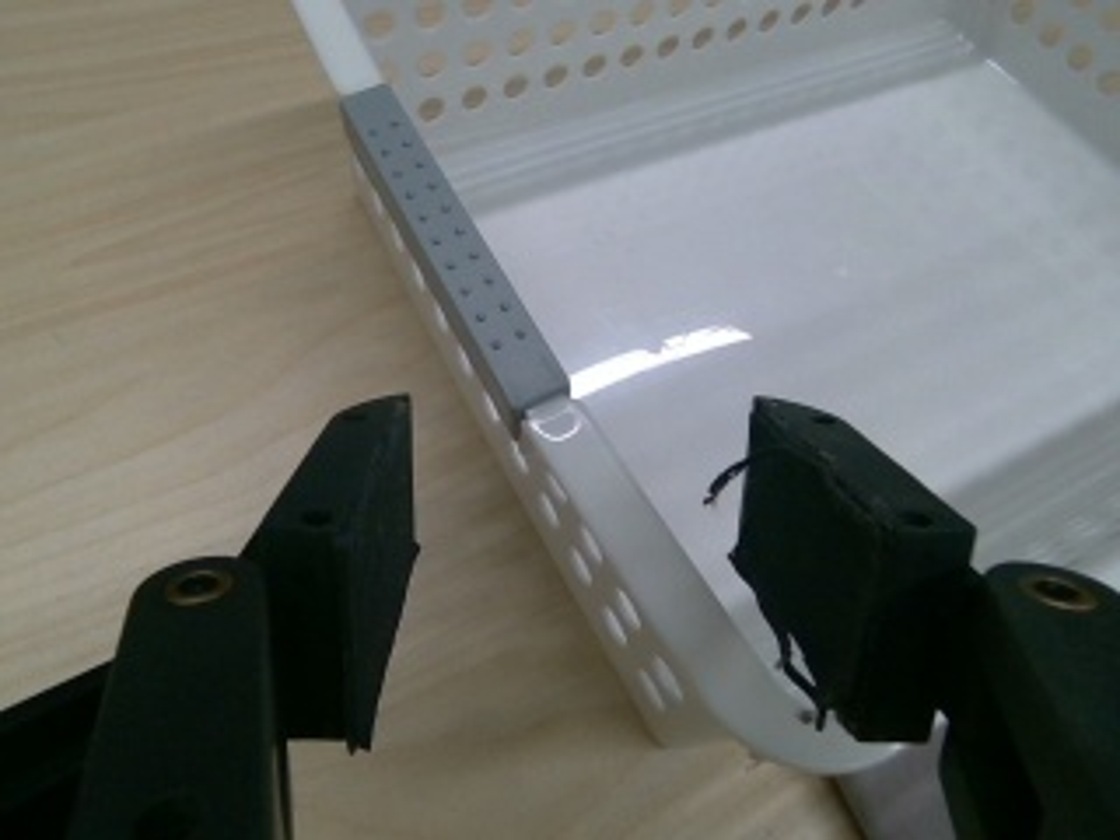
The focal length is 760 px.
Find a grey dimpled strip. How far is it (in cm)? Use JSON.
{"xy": [516, 362], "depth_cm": 12.4}
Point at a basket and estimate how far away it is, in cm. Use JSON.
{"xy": [887, 211], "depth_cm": 26.3}
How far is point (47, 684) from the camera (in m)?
0.171
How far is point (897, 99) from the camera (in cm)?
29.3
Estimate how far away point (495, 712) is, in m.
0.176
